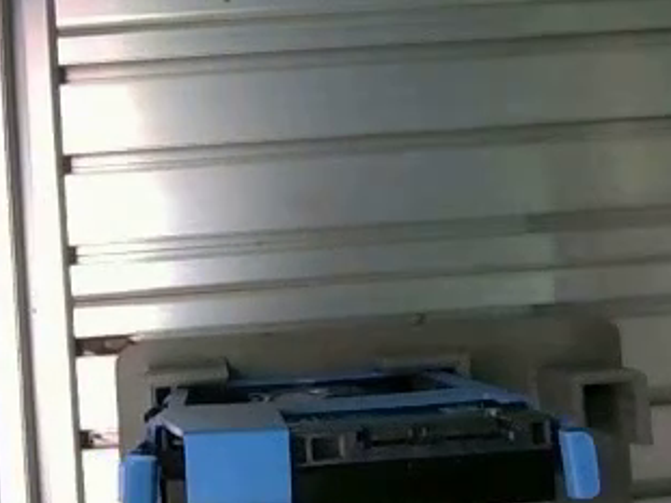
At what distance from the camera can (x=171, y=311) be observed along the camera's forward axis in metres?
0.365

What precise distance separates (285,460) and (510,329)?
191 millimetres

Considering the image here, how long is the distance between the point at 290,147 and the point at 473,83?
0.087 metres

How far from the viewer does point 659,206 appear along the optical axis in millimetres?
397

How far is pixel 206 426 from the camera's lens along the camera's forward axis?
8.62 inches

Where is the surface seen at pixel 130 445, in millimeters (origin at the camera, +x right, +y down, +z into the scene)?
(-86, 82, 353)

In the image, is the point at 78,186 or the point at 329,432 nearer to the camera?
the point at 329,432

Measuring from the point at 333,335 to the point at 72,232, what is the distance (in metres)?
0.121

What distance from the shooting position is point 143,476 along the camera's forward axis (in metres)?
0.204

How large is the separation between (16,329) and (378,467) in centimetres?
20.2

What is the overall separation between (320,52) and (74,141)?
0.377ft

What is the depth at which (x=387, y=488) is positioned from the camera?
0.219 metres

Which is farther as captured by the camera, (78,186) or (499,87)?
(499,87)

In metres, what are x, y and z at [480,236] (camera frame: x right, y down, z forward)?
(0.062, -0.007, 0.385)

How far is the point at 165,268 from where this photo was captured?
36.5 centimetres

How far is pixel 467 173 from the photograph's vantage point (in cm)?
38.5

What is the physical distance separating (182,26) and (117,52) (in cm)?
3.1

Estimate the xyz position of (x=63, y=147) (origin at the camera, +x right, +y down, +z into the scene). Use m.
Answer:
(-0.120, -0.046, 0.366)

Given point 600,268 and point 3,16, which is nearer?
point 3,16

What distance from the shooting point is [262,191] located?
1.220 ft

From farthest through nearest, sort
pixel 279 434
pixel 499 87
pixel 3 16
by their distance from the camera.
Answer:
1. pixel 499 87
2. pixel 3 16
3. pixel 279 434

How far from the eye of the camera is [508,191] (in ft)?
1.271

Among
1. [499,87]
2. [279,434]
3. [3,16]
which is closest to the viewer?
[279,434]
